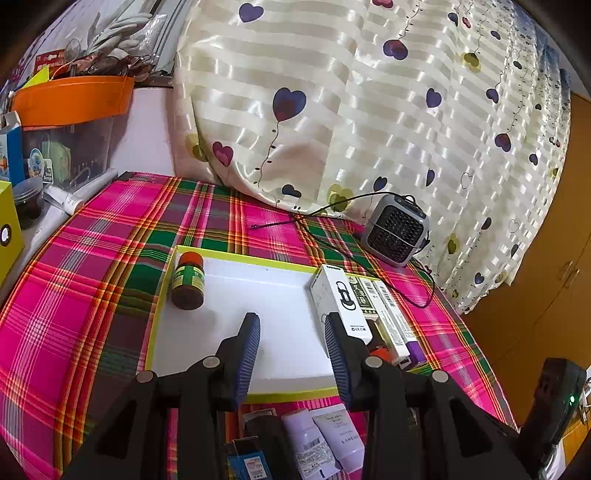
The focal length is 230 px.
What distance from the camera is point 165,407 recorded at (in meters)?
0.062

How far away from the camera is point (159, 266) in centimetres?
22.8

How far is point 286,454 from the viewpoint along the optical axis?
0.115m

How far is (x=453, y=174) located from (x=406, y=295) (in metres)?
0.412

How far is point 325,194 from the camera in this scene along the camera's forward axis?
518 millimetres

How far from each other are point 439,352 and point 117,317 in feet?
1.398

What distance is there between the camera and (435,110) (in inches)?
14.42

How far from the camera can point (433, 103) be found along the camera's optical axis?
0.354 metres

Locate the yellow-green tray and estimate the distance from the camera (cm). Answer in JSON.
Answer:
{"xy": [281, 398], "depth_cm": 14.6}

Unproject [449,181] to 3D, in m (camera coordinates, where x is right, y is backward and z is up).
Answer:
(0.456, -0.514, 0.227)

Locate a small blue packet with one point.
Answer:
[248,463]

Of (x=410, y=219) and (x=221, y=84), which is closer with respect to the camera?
(x=221, y=84)

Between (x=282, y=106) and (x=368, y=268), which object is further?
(x=368, y=268)

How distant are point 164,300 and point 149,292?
0.038 metres

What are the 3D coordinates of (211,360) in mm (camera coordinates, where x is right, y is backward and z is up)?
(-32, -78, -39)

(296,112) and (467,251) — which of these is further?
(467,251)

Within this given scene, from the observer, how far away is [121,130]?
0.331 metres

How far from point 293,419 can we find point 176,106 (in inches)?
17.91

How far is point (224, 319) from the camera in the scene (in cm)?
20.7
